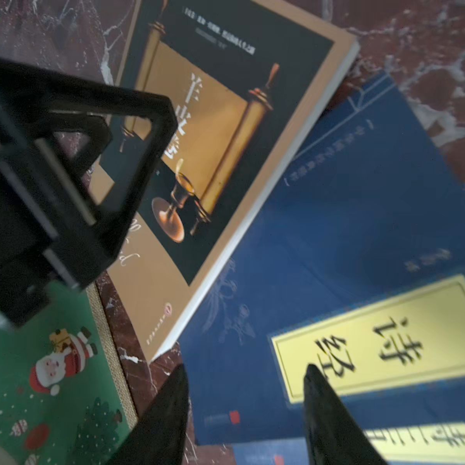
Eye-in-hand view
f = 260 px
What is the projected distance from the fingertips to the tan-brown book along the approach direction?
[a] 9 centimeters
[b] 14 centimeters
a
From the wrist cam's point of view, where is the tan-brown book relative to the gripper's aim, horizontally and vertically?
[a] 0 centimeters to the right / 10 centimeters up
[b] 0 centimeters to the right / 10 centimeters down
a
